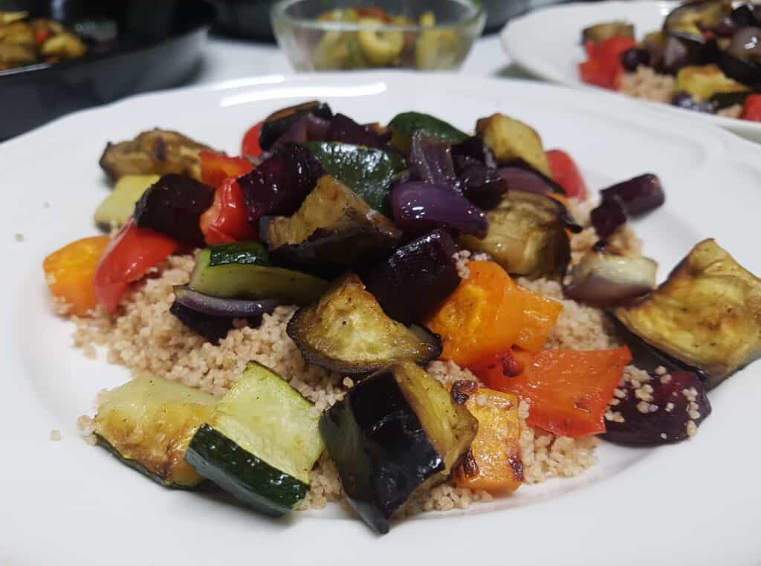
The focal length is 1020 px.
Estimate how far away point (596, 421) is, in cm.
28.2
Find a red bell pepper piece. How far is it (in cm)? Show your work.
Position in the image: (559, 385)
Edge pixels: (470, 369), (611, 391)
Span in pixels = sqrt((611 - 470)^2 + (391 - 369)^2) = 143 px
Actual span ≈ 4.1 cm
Distance from the camera = focal length * actual span / span in pixels = 1020 * 4.1 / 143 = 29.2 cm
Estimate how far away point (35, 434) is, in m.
0.27
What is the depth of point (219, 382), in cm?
29.7
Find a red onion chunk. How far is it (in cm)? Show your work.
Position in the image: (223, 304)
Edge pixels: (175, 298), (273, 310)
Span in pixels = sqrt((273 - 175)^2 + (310 - 298)^2) = 99 px
Actual span ≈ 2.9 cm
Distance from the camera = focal length * actual span / span in pixels = 1020 * 2.9 / 99 = 29.9 cm
